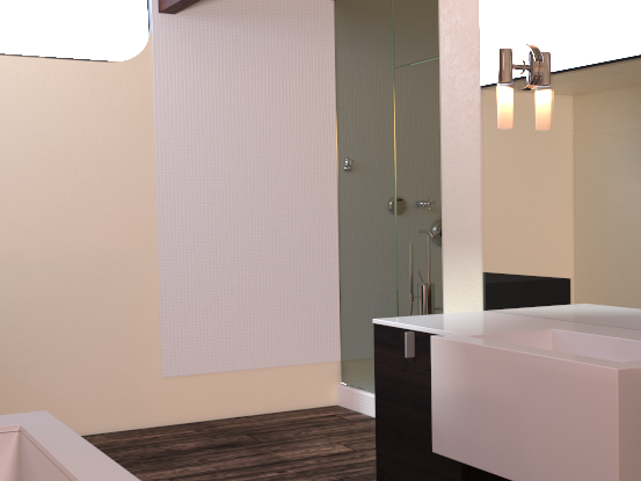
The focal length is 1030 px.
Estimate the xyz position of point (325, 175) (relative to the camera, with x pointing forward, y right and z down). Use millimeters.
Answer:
(5988, 30, -376)

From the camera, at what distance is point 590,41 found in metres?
2.45

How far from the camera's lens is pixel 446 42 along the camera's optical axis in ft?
10.0

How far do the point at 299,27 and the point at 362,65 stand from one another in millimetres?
474

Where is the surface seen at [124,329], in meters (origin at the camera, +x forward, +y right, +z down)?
(5.50, -1.02, 0.47)

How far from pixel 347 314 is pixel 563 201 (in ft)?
11.4

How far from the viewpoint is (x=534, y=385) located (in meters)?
1.97

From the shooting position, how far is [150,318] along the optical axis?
556 cm

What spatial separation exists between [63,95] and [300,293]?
1.67m

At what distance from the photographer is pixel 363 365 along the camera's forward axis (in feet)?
19.0

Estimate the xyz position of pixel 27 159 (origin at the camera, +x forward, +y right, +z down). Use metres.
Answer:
(5.28, -1.44, -0.40)

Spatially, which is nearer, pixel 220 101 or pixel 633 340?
pixel 633 340

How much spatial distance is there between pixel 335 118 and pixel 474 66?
312 centimetres

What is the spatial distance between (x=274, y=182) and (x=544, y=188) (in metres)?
3.34

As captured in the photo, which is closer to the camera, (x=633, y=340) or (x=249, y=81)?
(x=633, y=340)

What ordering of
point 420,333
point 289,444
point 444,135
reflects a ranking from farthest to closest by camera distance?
point 289,444 → point 444,135 → point 420,333

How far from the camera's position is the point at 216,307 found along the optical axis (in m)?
5.71

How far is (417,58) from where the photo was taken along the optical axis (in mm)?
5189

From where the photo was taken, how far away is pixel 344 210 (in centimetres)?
594

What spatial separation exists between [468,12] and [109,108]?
9.61 ft

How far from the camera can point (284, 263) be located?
5886 millimetres

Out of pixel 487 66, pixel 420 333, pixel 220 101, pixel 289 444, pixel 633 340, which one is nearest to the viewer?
pixel 633 340

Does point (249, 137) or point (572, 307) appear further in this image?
point (249, 137)
